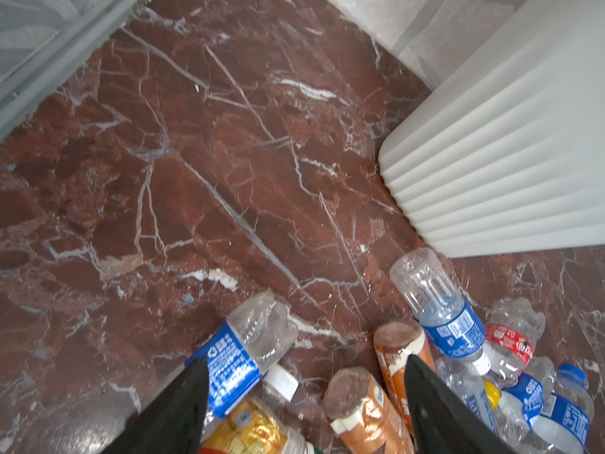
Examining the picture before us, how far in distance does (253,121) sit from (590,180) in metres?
0.33

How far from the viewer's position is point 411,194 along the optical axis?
1.128 feet

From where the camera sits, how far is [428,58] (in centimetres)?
49.6

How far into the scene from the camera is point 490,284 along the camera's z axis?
430mm

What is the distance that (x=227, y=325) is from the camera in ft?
0.72

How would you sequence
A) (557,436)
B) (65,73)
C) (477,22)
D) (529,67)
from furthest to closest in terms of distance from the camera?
(477,22)
(557,436)
(65,73)
(529,67)

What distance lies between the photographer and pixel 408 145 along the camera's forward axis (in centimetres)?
31.6

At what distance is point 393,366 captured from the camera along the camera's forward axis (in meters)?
0.27

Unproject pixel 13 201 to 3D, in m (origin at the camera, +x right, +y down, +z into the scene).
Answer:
(-0.247, -0.021, 0.220)

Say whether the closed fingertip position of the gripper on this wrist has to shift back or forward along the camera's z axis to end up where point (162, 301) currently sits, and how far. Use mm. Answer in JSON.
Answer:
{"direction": "forward", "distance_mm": 150}

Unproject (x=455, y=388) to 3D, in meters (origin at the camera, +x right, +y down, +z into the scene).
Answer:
(0.176, 0.173, 0.290)

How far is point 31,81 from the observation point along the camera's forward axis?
0.25 meters

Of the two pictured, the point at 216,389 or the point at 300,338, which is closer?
the point at 216,389

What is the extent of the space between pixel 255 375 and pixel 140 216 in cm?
17.9

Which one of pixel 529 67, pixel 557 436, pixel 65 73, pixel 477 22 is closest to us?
pixel 529 67

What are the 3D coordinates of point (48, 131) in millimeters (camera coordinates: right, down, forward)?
(-239, -84, 242)

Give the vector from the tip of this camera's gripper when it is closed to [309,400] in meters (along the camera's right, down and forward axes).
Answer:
(0.007, 0.124, 0.180)

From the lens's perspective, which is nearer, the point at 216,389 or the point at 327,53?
the point at 216,389

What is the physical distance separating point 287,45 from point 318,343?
1.286 ft

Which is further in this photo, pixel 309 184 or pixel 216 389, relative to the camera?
pixel 309 184

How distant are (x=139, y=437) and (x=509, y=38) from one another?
31.6cm

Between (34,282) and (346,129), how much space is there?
38.2 centimetres

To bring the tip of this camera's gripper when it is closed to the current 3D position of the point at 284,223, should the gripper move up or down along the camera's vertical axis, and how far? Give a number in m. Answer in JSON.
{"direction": "up", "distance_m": 0.054}

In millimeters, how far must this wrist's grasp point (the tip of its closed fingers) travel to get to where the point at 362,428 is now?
190

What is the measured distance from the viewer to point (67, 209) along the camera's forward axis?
233 mm

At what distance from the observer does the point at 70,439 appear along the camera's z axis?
0.656ft

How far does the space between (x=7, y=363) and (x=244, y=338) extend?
0.584 feet
